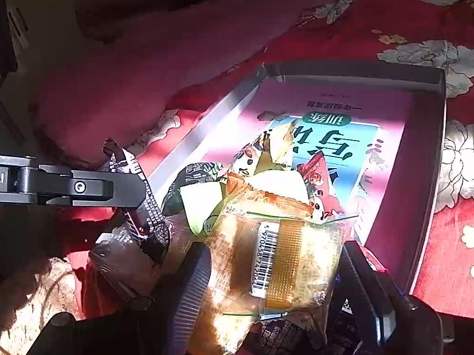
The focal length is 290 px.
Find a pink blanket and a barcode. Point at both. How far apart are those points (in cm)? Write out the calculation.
Pink blanket: pixel (180, 21), depth: about 51.4 cm
Barcode: pixel (268, 230), depth: about 11.9 cm
Offset across the image: about 39.1 cm
Depth offset = 51.4 - 11.9 = 39.5 cm
Distance = sqrt(offset across the image^2 + depth offset^2) = sqrt(39.1^2 + 39.5^2) = 55.6 cm
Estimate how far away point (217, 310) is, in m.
0.12
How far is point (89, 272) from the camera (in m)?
0.23
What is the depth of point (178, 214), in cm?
18.2
